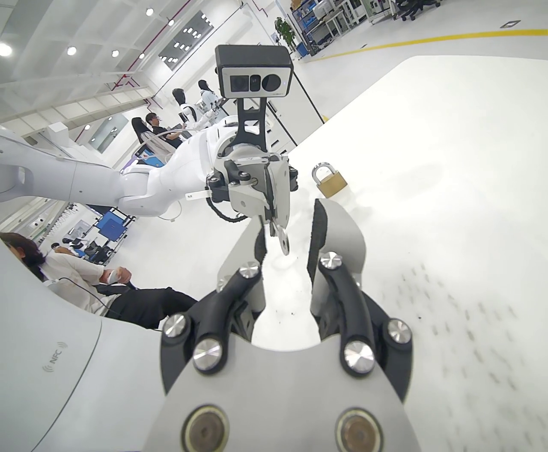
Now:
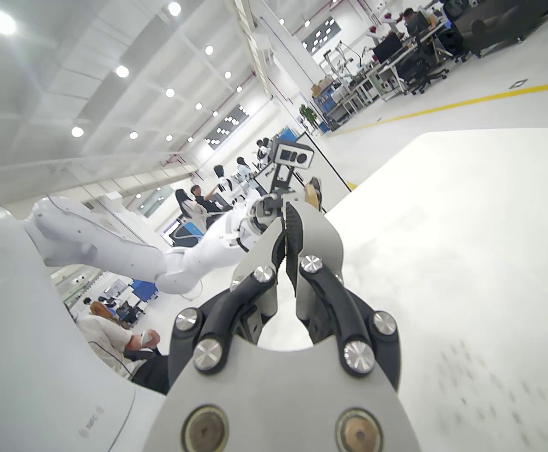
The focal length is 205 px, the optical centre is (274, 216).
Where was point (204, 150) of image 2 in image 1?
[159, 70]
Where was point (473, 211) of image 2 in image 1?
[450, 140]
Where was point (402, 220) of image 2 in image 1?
[376, 149]
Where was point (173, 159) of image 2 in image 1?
[123, 81]
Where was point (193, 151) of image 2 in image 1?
[146, 71]
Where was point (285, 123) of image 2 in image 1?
[257, 40]
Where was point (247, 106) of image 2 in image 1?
[211, 15]
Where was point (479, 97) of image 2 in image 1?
[468, 32]
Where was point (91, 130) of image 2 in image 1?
[21, 46]
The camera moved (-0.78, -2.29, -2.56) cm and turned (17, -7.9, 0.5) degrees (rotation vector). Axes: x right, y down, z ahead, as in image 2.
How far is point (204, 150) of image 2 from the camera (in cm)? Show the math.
Same point in image 1: (159, 70)
Lens distortion: too large to triangulate
Estimated depth ≈ 623.0 cm
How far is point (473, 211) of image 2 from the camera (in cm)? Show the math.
Same point in image 1: (450, 140)
Lens distortion: too large to triangulate
Estimated depth ≈ 28.2 cm
